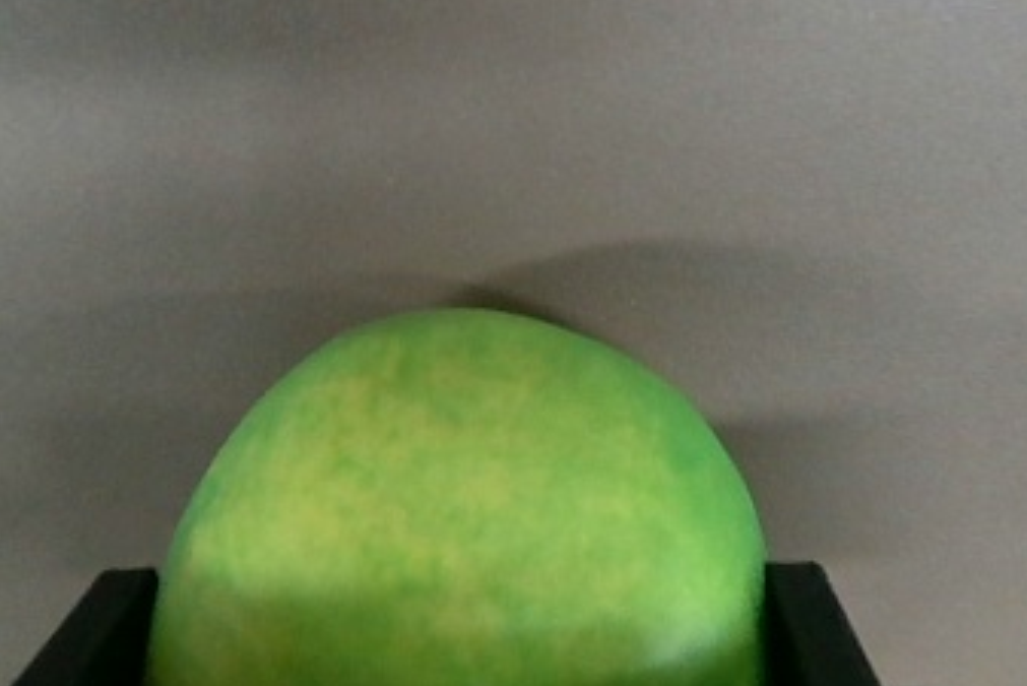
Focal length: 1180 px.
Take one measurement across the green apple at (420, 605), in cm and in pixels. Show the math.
Actual size ≈ 7.1 cm
Edges: (156, 605), (760, 605)
Size in pixels = 760 - 156 = 604 px
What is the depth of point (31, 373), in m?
0.183
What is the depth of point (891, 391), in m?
0.184
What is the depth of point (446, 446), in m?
0.138
